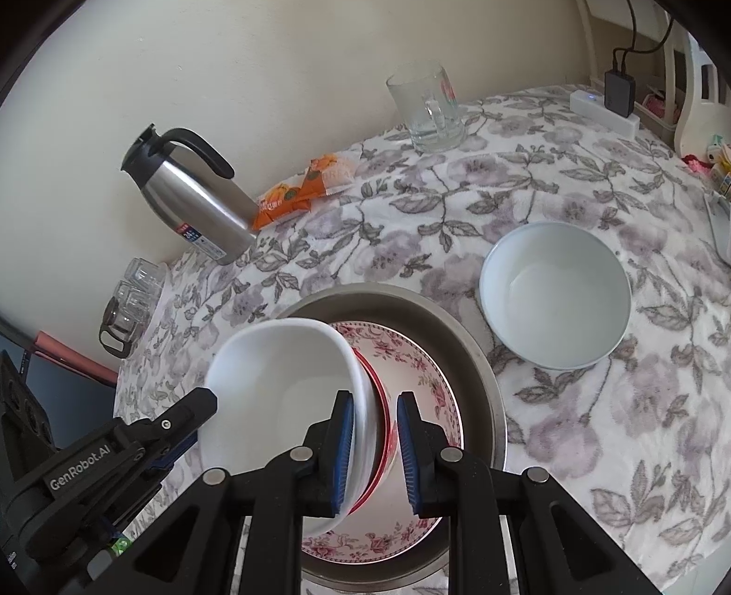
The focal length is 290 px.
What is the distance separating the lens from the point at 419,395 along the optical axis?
190 millimetres

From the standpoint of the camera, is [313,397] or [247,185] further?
[247,185]

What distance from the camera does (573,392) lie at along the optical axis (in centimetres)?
16.7

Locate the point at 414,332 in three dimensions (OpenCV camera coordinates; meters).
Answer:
(0.034, 0.025, 0.198)

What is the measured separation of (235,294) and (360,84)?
41.2 centimetres

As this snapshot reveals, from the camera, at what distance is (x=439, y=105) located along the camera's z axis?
11.39 inches

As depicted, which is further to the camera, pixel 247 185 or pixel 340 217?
pixel 247 185

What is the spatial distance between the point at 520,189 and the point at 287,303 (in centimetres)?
30.1

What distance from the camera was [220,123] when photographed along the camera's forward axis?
0.41 m

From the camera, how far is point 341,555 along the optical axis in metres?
0.14

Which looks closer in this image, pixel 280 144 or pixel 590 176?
pixel 590 176

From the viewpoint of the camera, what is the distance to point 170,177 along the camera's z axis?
33.0 cm

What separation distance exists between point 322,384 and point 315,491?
9.7cm

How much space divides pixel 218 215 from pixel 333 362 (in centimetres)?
36.7

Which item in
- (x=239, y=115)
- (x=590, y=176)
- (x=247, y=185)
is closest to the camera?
(x=590, y=176)

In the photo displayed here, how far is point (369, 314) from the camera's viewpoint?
0.733 ft

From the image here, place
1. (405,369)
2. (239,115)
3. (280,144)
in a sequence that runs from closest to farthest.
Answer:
(405,369) < (239,115) < (280,144)

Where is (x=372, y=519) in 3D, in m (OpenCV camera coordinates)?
(0.005, 0.155, 0.158)

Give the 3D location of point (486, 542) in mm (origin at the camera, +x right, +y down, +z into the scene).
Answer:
(25, 50, 39)

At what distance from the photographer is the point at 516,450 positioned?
6.59 inches

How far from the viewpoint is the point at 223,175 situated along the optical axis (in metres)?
0.35

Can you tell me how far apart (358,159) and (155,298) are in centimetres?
55.2

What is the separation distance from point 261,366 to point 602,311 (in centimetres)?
24.0
